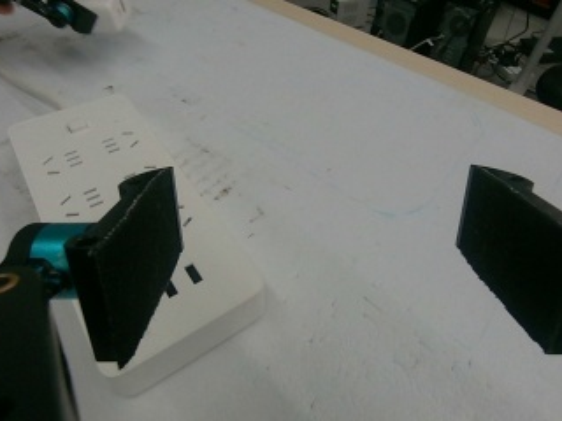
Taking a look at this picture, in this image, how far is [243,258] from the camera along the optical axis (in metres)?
0.209

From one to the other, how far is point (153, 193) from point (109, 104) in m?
0.235

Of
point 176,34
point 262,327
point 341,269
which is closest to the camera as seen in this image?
point 262,327

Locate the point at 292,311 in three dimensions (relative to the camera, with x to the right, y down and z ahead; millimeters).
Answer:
(7, 59, 221)

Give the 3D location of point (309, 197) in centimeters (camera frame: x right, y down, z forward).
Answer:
(2.1, -1.0, 28.1)

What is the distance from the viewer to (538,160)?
0.318 metres

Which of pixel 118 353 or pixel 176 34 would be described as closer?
pixel 118 353

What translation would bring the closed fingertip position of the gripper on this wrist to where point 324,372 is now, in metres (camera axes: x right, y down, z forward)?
(0.011, 0.079, 0.087)

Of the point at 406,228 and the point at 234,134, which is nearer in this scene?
the point at 406,228

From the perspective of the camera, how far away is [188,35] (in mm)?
439

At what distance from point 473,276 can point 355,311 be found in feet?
0.274

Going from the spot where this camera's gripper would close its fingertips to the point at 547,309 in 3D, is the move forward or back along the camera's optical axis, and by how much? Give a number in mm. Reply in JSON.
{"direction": "back", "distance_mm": 34}

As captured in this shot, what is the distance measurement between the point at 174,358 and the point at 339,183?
0.170 meters

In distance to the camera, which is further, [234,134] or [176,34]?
[176,34]

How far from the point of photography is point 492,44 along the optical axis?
182.3cm

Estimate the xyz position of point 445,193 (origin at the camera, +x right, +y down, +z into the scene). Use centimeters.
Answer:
(12.6, -1.3, 28.9)

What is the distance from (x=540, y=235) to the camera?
8.0 cm

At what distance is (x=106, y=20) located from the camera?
36.2 cm

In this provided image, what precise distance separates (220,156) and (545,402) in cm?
25.9

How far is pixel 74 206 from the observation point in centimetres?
22.9

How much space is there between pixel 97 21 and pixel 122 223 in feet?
1.187

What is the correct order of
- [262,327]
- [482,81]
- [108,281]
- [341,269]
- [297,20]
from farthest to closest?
[297,20] → [482,81] → [341,269] → [262,327] → [108,281]

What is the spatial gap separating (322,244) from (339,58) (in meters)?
0.255

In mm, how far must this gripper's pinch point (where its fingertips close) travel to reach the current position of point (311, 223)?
153

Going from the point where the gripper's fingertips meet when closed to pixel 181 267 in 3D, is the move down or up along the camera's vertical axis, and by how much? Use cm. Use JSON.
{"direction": "down", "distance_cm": 2.4}

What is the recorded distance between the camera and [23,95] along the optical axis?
0.352m

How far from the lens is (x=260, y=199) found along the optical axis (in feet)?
0.913
